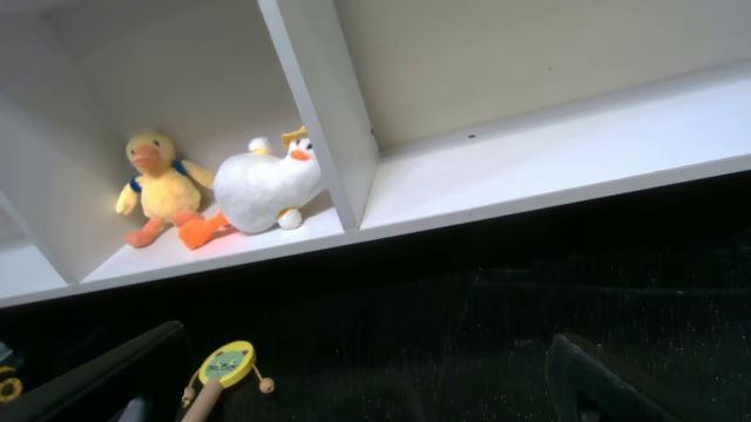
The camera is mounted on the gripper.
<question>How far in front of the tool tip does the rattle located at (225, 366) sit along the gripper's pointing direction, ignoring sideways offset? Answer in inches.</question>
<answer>About 6.1 inches.</answer>
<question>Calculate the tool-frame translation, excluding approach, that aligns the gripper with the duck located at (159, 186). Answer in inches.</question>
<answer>Left: 10.1 inches / down: 4.3 inches.</answer>
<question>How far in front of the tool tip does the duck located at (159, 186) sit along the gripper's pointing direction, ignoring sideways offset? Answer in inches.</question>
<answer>About 12.9 inches.</answer>
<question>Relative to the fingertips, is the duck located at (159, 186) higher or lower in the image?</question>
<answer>Higher.</answer>
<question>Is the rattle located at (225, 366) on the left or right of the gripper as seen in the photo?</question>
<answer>Left.</answer>
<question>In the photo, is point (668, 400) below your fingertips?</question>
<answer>Yes.</answer>
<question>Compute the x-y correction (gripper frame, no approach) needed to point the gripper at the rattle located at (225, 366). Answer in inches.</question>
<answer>Left: 5.2 inches / down: 7.9 inches.</answer>
